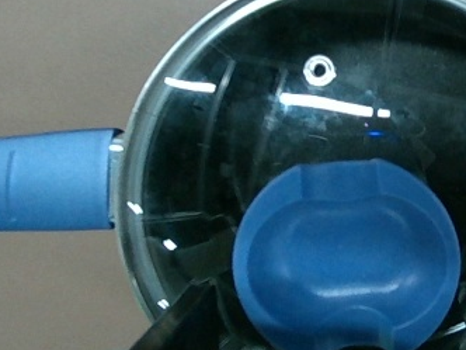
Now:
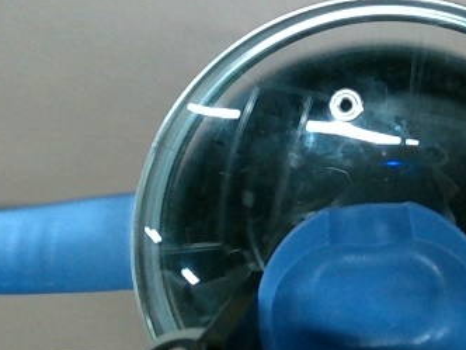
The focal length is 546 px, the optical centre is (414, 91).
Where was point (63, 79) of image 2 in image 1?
[40, 20]
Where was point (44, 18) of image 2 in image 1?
out of view
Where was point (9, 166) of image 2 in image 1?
out of view
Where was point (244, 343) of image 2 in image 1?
on the gripper
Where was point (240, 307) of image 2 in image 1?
on the gripper
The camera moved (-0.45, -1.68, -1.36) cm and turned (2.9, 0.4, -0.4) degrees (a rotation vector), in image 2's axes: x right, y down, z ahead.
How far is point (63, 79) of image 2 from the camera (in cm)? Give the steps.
In image 1: (40, 20)
Lens distortion: too large to triangulate
Depth ≈ 28.2 cm
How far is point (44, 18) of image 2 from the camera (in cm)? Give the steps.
In image 1: out of view, so can't triangulate
Depth ≈ 28.0 cm
